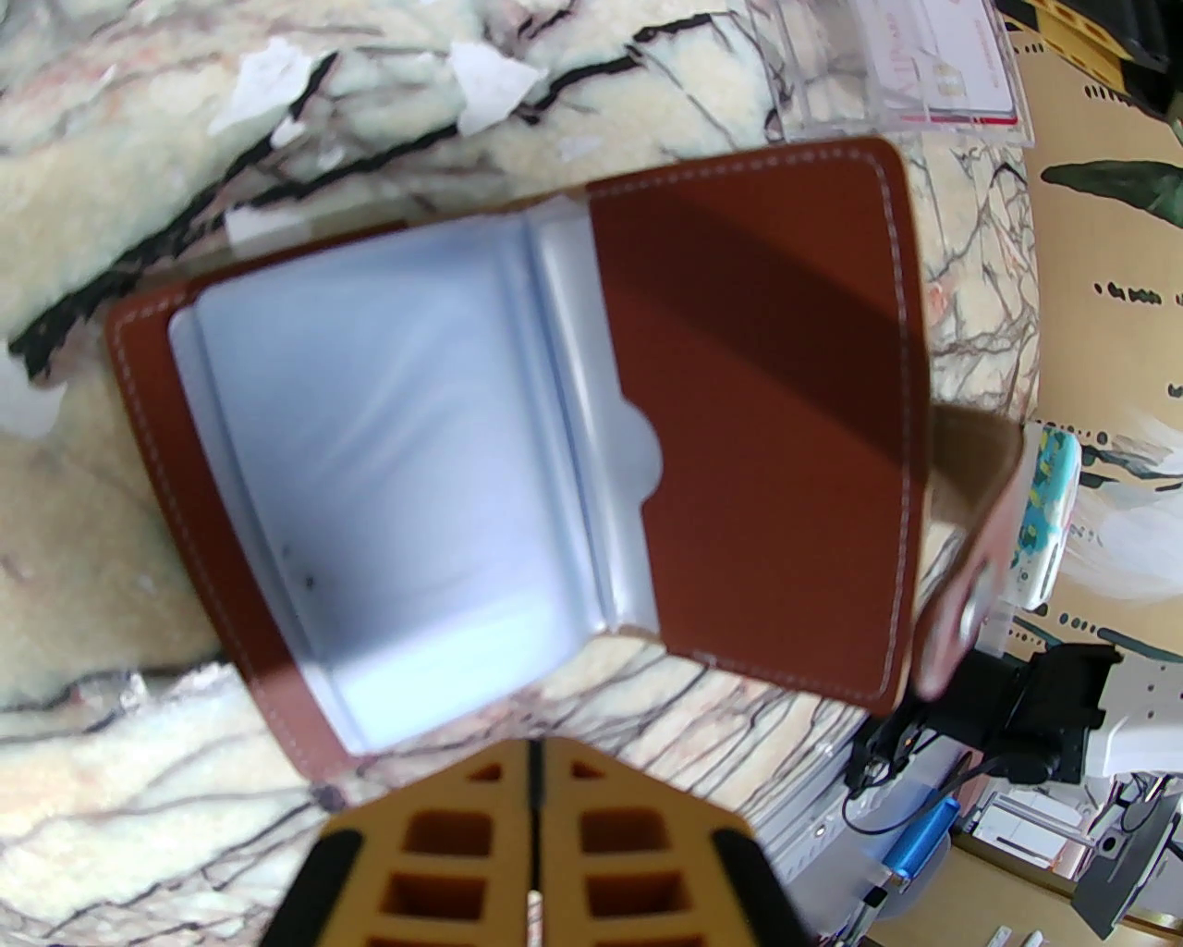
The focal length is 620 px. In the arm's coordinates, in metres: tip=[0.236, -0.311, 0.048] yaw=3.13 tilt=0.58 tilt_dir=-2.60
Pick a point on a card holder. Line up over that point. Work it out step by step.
Card holder: pixel (437, 455)
Spot straight below the gripper: (429, 662)
Gap right in the picture ~ 0.003 m
Gap up in the picture ~ 0.041 m
Picture right, in the arm's axes = (cos(yaw), sin(yaw)) = (cos(3.13), sin(3.13)) = (-1.000, 0.012)
Picture up, in the arm's axes = (-sin(yaw), cos(yaw)) = (-0.012, -1.000)
Move = gap right * picture right + gap up * picture up = 0.003 * (-1.000, 0.012) + 0.041 * (-0.012, -1.000) = (-0.003, -0.041) m
Target = tip + move = (0.236, -0.311) + (-0.003, -0.041) = (0.233, -0.352) m
Length of the move = sqrt((-0.003)**2 + (-0.041)**2) = 0.041 m
Already lined up (within 0.02 m)? 0.041 >= 0.02, so no
